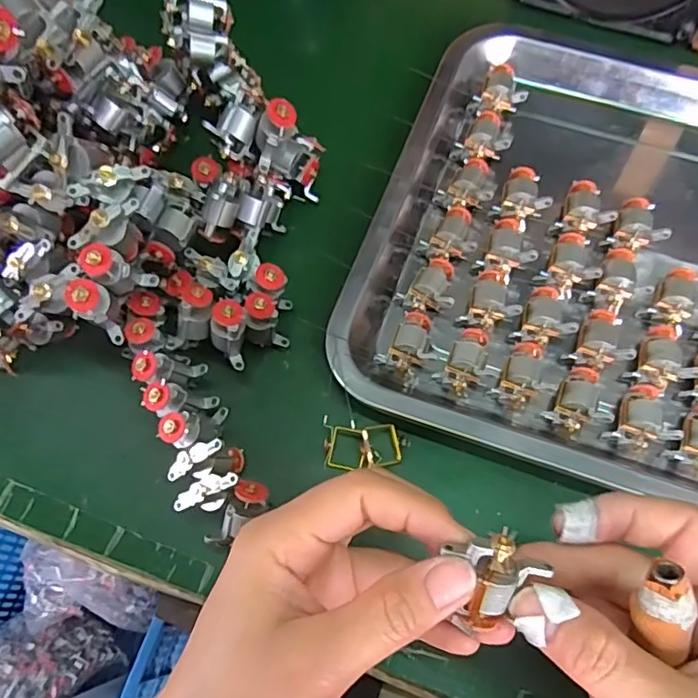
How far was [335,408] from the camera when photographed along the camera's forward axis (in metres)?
0.294

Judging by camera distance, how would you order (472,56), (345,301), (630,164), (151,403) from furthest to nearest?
(630,164) > (472,56) > (345,301) > (151,403)

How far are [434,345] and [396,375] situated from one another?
27 mm

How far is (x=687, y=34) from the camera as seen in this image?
389mm

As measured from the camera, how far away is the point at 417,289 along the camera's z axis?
0.310 meters

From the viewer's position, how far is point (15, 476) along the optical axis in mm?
285

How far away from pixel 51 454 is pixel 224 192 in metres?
0.157

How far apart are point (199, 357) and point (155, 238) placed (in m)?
0.062

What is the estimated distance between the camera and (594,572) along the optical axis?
18.2cm

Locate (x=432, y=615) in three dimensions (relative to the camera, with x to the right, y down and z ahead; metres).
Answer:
(0.025, 0.080, 0.162)

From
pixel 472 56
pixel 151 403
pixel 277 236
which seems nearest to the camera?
pixel 151 403

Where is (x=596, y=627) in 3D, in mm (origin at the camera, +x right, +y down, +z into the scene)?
(72, 81, 155)

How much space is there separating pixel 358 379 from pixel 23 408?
0.175 meters

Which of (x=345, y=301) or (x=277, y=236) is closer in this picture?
(x=345, y=301)

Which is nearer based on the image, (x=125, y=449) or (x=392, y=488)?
(x=392, y=488)

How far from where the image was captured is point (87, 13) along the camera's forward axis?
25.9cm

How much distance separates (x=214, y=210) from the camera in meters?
0.301

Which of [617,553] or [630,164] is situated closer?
[617,553]

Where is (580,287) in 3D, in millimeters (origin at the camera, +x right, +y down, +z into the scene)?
(124, -30, 318)

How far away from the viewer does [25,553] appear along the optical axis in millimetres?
886

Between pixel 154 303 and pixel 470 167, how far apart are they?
0.192 metres

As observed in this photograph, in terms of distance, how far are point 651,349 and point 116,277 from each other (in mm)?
256

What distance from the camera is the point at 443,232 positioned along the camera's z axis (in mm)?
326
